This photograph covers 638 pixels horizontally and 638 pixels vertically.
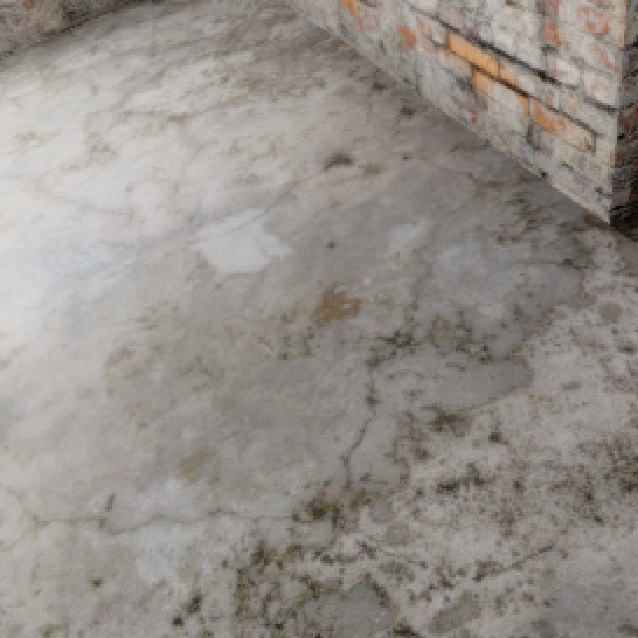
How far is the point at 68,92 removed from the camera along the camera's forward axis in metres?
4.23

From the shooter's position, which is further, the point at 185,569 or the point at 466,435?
the point at 466,435

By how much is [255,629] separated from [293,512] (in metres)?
0.32

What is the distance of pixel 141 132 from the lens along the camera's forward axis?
3.68 m

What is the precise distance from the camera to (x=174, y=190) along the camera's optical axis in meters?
3.23

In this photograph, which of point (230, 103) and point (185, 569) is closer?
point (185, 569)

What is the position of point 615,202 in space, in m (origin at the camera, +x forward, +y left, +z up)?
(2.53, -0.88, 0.37)

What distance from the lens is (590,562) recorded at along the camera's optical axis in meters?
1.82

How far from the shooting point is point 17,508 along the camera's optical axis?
2.14 metres

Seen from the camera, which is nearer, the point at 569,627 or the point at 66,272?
the point at 569,627

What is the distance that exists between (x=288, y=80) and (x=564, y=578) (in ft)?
8.89

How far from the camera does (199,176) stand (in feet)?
10.7

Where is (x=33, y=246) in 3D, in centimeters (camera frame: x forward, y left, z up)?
(313, 127, 32)

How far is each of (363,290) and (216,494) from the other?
87 cm

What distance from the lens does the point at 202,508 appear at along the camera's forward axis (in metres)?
2.05

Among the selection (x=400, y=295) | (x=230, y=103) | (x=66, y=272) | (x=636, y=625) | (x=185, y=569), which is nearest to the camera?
(x=636, y=625)

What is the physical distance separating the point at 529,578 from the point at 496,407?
48 cm

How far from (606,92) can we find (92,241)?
195 cm

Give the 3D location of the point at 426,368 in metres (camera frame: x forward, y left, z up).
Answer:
(2.29, -0.29, -0.14)

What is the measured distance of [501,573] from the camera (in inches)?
71.8

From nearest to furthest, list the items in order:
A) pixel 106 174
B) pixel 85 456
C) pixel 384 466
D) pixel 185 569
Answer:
pixel 185 569 < pixel 384 466 < pixel 85 456 < pixel 106 174

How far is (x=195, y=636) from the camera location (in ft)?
5.91

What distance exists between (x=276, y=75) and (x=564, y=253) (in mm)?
1908
